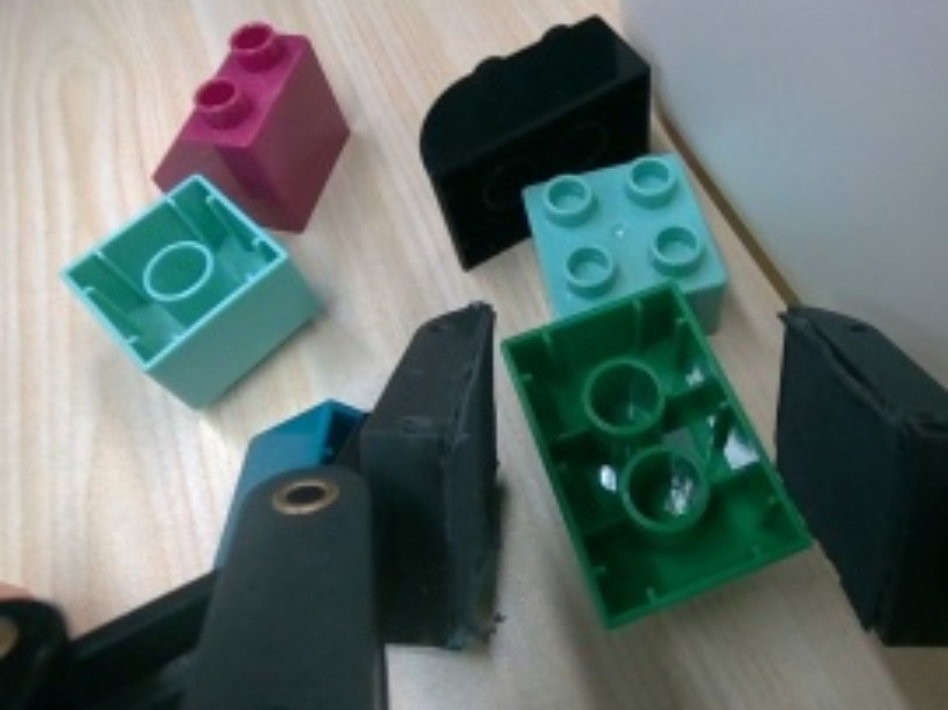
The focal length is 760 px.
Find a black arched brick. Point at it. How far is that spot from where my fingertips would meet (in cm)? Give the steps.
Where the fingertips would meet: pixel (632, 358), depth ≈ 11.2 cm
Black arched brick: pixel (533, 134), depth ≈ 14.3 cm
Ahead = object depth - fingertip depth = 14.3 - 11.2 = 3.1 cm
Right of the fingertips ≈ -1.6 cm
Down from the fingertips ≈ -4.0 cm
Total distance = √(ahead² + right² + down²) = √(3.1² + (-1.6)² + (-4.0)²) = 5.3 cm
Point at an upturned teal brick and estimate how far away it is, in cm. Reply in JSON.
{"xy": [190, 292], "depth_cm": 13.8}
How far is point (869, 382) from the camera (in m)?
0.078
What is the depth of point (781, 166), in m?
0.121
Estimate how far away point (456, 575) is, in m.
0.074
